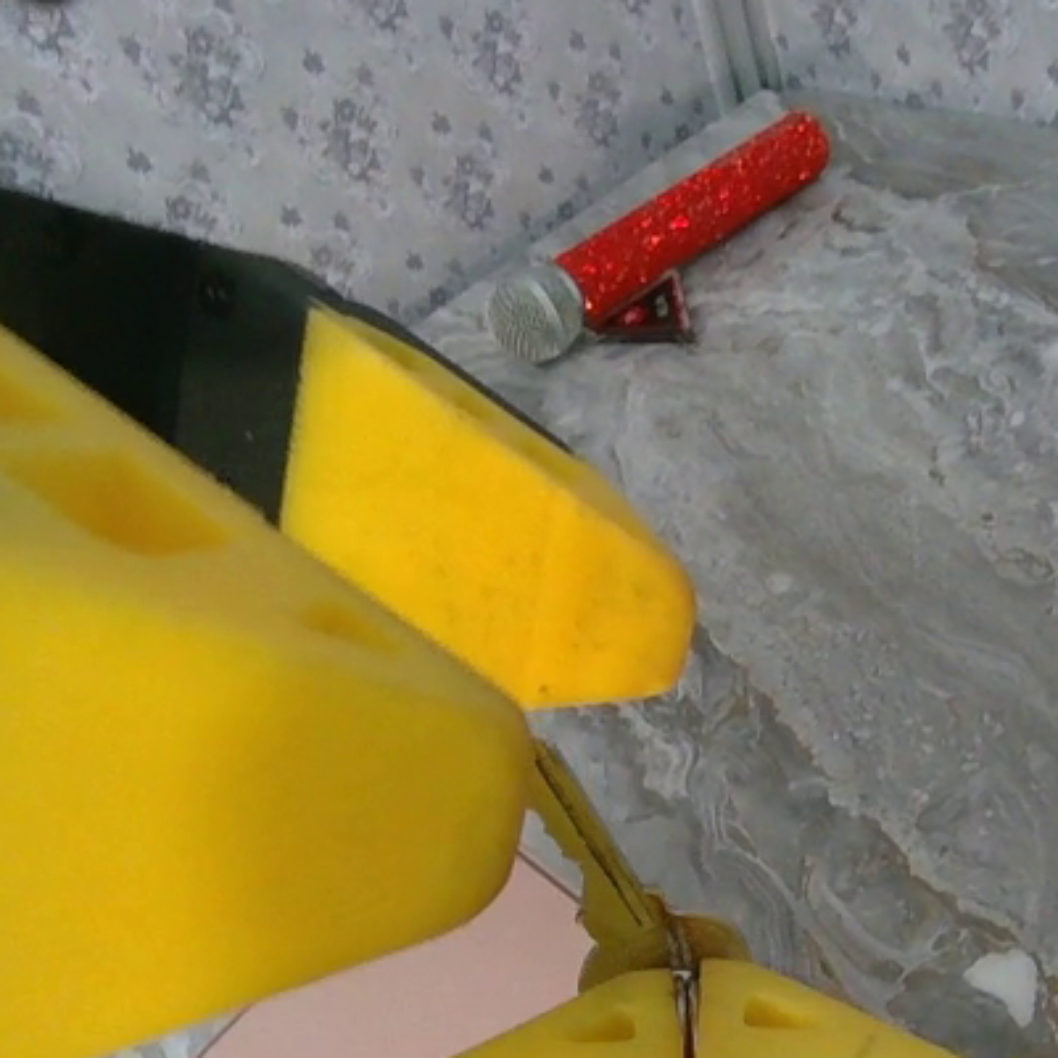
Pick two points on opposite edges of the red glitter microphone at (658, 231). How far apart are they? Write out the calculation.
Actual size: about 3.9 cm
Edge pixels: (642, 203), (679, 266)
Apparent size = sqrt((679 - 642)^2 + (266 - 203)^2) = 73 px
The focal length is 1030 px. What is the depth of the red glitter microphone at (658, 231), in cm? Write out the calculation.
Depth = focal length * actual size / apparent size = 1030 * 3.9 / 73 = 55.0 cm
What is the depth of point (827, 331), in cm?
51.4
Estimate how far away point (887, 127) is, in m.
0.639
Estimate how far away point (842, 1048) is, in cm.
7.5
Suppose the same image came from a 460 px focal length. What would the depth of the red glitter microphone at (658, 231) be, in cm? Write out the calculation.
Depth = focal length * actual size / apparent size = 460 * 3.9 / 73 = 24.6 cm
